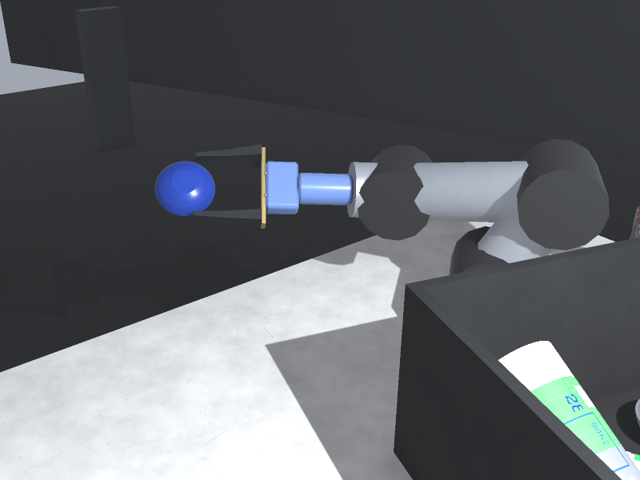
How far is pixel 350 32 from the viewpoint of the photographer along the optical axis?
401.5 cm

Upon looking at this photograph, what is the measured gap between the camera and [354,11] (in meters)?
3.959

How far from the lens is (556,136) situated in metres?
3.733

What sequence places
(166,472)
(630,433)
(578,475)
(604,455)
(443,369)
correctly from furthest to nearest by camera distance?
(630,433), (166,472), (443,369), (604,455), (578,475)

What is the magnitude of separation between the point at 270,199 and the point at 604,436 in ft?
1.788

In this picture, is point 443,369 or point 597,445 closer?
point 597,445

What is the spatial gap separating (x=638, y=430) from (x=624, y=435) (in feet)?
0.072

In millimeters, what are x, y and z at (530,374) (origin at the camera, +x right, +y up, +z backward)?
(193, -123, -674)

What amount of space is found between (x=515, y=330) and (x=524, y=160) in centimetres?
25.6

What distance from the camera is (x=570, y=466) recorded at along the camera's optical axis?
20.78 inches

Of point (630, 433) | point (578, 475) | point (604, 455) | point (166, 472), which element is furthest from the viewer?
point (630, 433)

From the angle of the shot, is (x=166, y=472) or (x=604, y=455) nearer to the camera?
(x=604, y=455)

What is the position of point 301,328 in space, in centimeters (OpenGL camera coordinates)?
(-2.7, -12.8, -105.8)

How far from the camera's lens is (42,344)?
2137 millimetres

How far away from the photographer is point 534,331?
0.817m

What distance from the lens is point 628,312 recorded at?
865 mm

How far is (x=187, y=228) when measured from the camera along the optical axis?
2846 millimetres

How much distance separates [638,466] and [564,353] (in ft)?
0.465

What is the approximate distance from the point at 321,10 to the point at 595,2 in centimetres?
143.5

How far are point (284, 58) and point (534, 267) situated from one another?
12.080 feet

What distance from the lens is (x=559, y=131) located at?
3.716 metres

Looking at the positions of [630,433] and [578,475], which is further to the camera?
[630,433]

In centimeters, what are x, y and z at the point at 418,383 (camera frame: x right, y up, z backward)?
(10.0, -14.6, -74.2)
